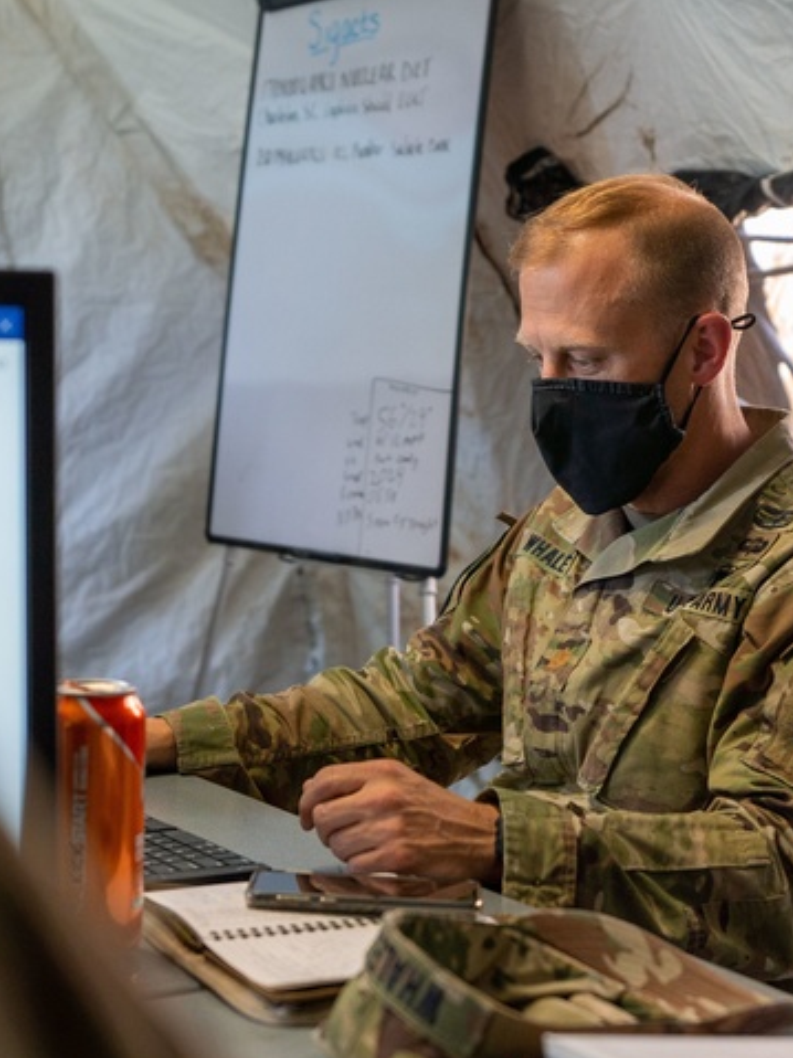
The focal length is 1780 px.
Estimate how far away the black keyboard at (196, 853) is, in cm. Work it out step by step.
Edge pixels: (142, 866), (258, 862)
True size ≈ 8.9 cm
Size in the image = √((258 − 142)² + (866 − 862)²) = 116 px
Depth = focal length × true size ÷ size in the image = 1780 × 8.9 ÷ 116 = 136.6 cm
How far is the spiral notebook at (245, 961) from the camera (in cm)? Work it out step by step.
Edge pixels: (144, 902), (364, 964)
True size ≈ 14.6 cm
Size in the image = √((364 − 144)² + (964 − 902)²) = 229 px
Depth = focal length × true size ÷ size in the image = 1780 × 14.6 ÷ 229 = 113.5 cm
